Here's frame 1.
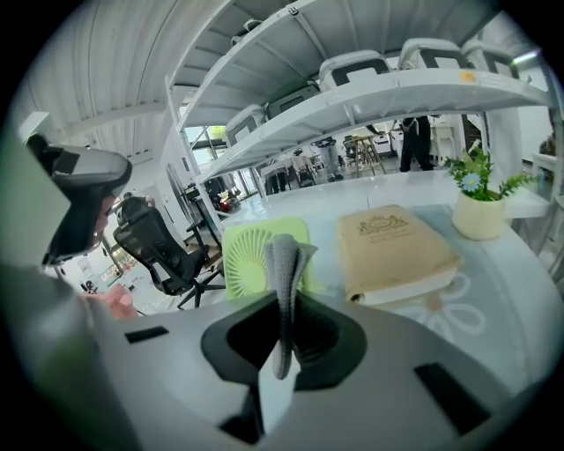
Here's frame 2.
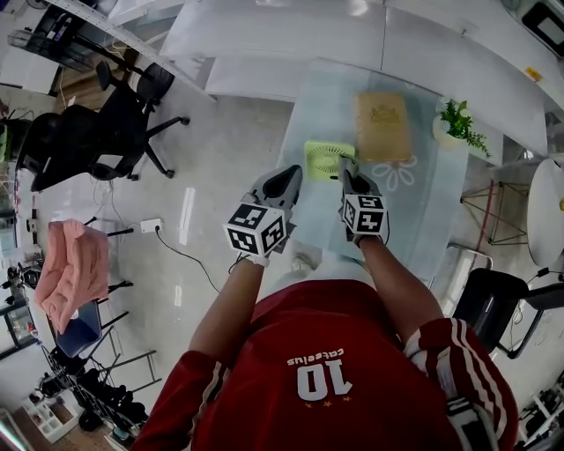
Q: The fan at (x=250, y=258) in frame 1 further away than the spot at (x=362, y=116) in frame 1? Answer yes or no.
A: no
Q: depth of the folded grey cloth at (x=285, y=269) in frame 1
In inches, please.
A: 3.5 in
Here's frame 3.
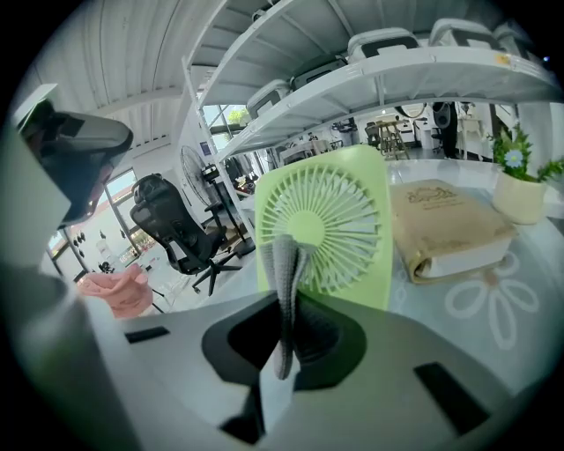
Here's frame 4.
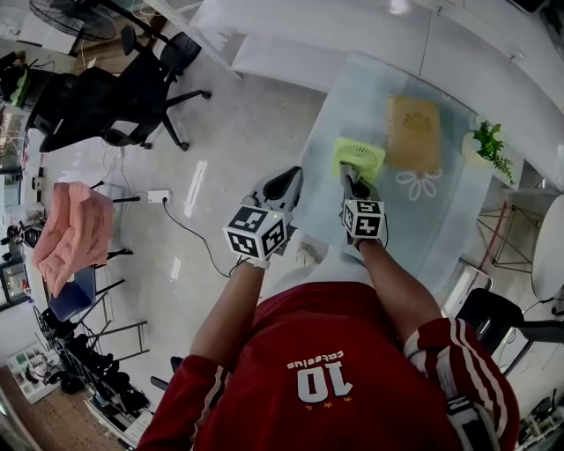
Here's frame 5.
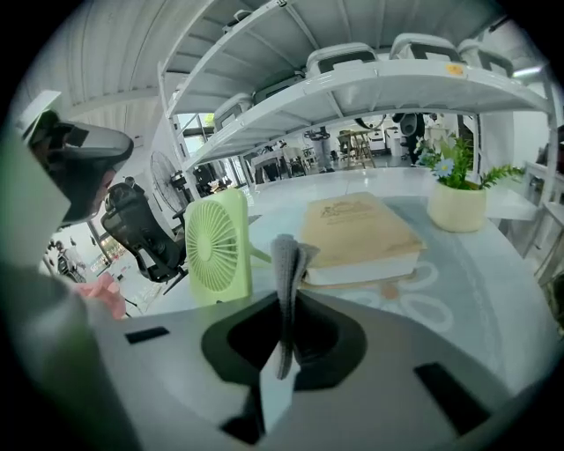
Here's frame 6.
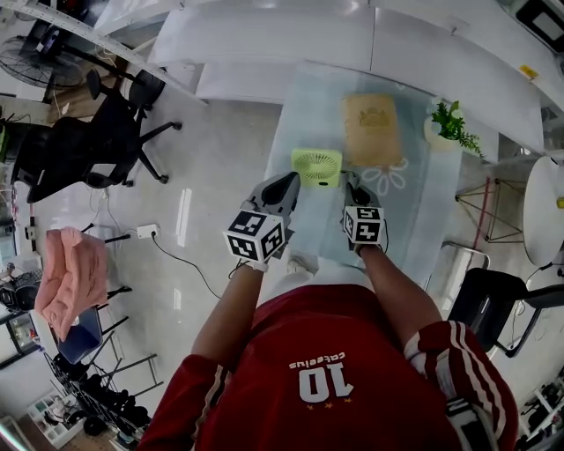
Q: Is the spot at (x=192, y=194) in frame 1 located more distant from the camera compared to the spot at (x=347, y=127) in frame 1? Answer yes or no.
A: yes
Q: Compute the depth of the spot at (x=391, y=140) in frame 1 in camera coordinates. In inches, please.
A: 135.9 in
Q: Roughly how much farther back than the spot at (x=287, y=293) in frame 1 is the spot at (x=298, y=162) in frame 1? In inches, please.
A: 82.8 in
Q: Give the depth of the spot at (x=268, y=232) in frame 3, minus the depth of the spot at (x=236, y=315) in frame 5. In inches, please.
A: 2.9 in
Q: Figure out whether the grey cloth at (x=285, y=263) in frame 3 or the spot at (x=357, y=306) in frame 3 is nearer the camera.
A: the spot at (x=357, y=306) in frame 3
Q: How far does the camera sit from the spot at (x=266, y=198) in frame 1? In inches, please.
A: 50.1 in
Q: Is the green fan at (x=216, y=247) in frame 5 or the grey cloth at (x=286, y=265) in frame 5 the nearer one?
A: the grey cloth
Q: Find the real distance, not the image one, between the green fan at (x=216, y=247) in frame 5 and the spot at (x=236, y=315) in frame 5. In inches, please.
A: 4.0 in
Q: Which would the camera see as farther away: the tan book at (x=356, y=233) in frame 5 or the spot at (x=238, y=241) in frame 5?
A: the tan book at (x=356, y=233) in frame 5
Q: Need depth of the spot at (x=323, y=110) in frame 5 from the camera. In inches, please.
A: 21.8 in
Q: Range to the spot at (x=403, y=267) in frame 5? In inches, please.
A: 4.7 in
